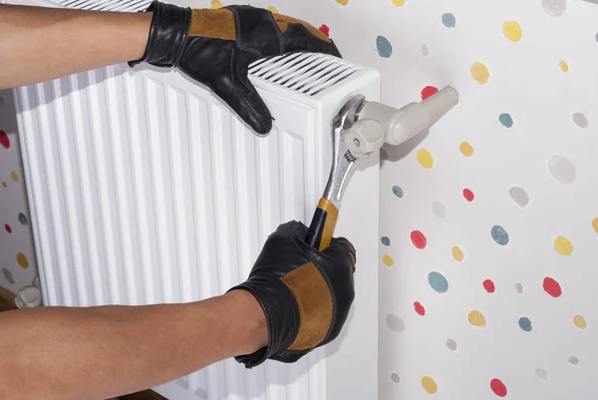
Quick one: is the work glove at <300, 293> under 0.1 metres wide?
Options: No | Yes
No
Quick one: is the white valve at <396, 122> under 0.025 metres wide?
Options: Yes | No
No
Compute the norm of the vector from the work glove at <300, 293> to the white valve at <396, 122>. Report lengths in m. No need to be exact.
0.2 metres
